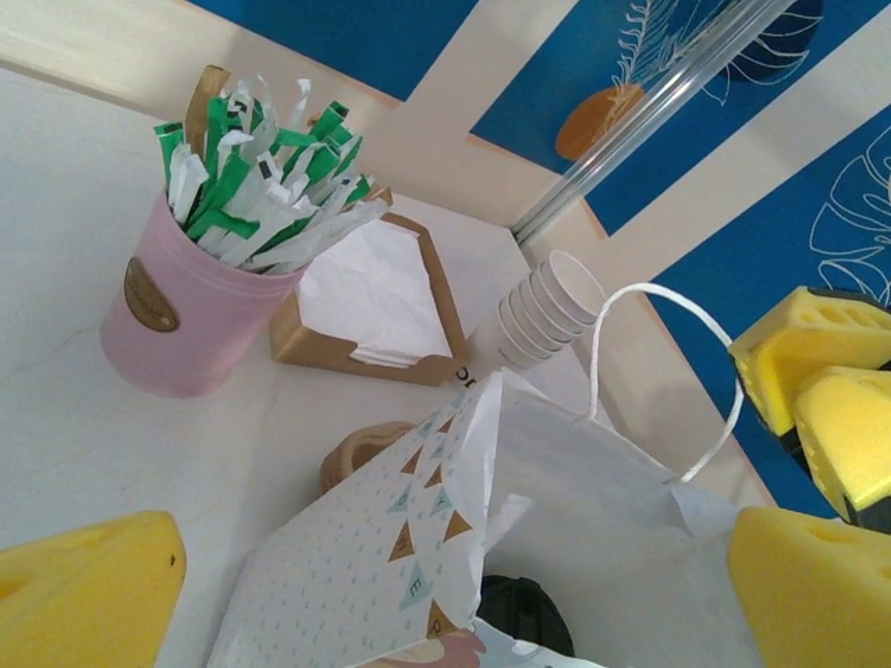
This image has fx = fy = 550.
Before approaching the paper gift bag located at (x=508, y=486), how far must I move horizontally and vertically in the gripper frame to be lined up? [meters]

0.033 meters right; 0.142 meters down

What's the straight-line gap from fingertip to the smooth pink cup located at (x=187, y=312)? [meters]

0.319 meters

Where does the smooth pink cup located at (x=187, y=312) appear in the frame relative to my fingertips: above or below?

above

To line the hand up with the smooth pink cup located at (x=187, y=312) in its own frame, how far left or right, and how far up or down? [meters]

0.174 meters left; 0.071 meters down

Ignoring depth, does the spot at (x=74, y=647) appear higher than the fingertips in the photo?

no

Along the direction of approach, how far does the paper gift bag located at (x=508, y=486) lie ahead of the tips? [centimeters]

17.5 centimeters

